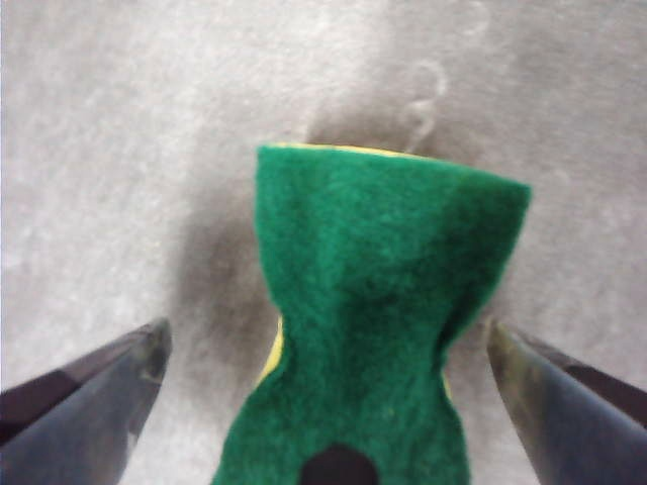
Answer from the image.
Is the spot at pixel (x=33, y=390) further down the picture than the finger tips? yes
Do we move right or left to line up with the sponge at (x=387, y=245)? right
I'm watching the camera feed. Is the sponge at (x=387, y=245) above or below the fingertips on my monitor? above
